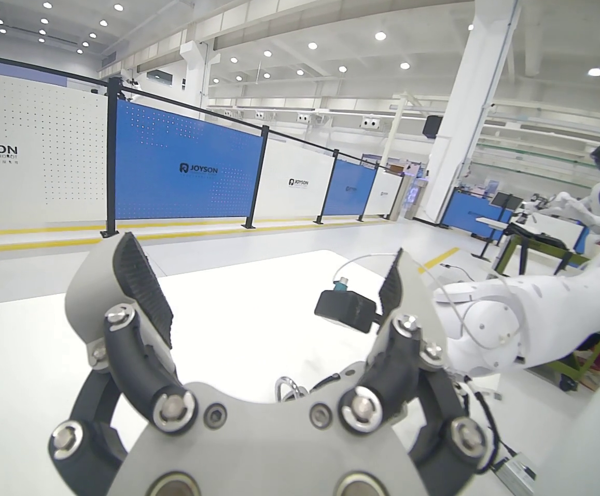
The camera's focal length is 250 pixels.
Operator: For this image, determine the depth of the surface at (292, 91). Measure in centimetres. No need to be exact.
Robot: 700 centimetres.
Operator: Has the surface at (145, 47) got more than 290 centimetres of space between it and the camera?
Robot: Yes.
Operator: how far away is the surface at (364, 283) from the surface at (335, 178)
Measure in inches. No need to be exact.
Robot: 132 inches.
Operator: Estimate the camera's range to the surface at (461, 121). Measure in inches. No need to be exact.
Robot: 172 inches.
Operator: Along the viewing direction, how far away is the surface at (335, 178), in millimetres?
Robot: 3888 millimetres.
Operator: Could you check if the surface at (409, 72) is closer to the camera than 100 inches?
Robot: No.
